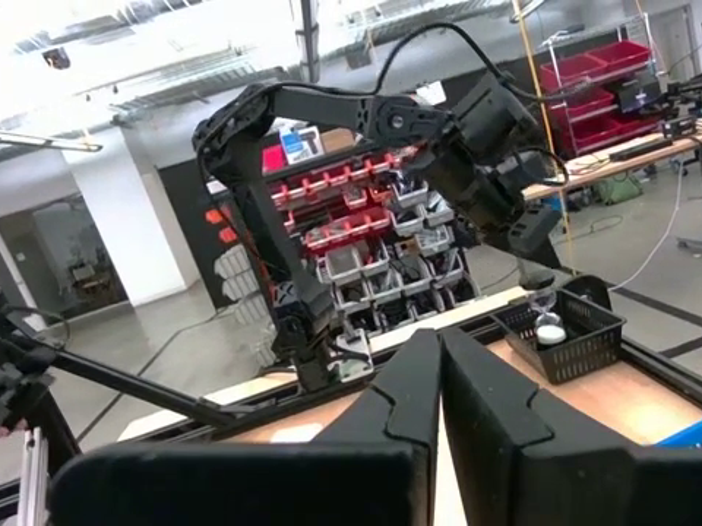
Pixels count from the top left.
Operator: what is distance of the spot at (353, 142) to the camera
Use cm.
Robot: Roughly 236.4 centimetres.
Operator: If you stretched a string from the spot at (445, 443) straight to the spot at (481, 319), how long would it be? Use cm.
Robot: About 27.1 centimetres.
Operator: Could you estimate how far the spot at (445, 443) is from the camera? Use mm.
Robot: That's 496 millimetres.
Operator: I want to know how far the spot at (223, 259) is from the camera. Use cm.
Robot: That's 272.3 centimetres.
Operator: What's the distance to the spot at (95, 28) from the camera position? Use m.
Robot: I'd say 3.746 metres.
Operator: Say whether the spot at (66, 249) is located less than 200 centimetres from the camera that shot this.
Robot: no
